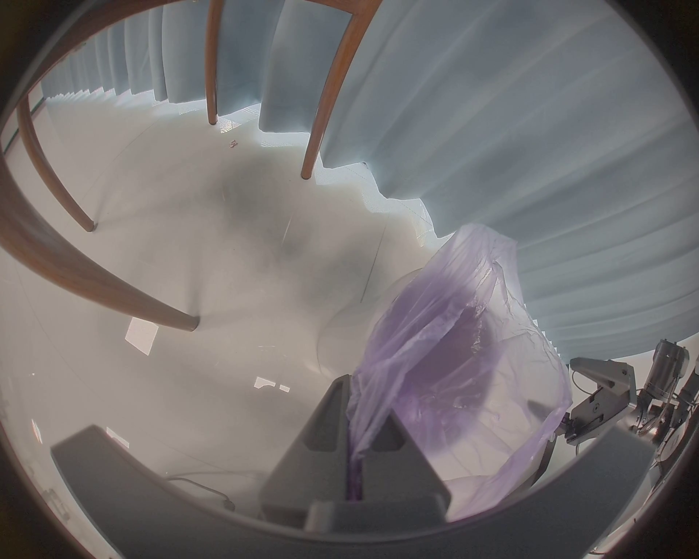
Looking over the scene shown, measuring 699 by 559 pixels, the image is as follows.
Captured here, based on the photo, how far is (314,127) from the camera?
1.022ft

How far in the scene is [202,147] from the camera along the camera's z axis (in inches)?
13.95

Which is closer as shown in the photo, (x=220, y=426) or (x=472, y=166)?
(x=220, y=426)

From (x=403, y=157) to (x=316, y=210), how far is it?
9.71 inches

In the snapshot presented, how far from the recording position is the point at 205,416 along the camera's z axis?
0.789 feet

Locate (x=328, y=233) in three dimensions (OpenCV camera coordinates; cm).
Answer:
(-5.0, -11.3, 44.0)

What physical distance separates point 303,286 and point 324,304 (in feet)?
0.185

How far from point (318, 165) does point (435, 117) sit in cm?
32.4

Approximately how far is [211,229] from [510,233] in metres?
0.792

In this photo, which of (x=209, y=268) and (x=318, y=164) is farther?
(x=318, y=164)

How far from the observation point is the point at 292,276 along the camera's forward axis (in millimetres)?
381

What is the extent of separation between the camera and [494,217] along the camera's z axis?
1.582 feet

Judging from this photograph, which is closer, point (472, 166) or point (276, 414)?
point (276, 414)

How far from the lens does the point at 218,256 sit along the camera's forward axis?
0.329m

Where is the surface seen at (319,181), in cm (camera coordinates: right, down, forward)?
(-8.1, -26.3, 46.6)

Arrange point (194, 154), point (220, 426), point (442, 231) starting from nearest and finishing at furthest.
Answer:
point (220, 426) < point (194, 154) < point (442, 231)

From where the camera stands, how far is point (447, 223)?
505 mm

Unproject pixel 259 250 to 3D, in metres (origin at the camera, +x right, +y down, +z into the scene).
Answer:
(-0.187, -0.062, 0.365)

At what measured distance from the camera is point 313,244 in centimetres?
41.6

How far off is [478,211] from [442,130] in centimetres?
23.1

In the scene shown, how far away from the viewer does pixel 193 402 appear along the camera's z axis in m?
0.240

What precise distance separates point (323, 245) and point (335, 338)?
0.678 feet

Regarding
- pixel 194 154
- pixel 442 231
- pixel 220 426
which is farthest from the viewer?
pixel 442 231
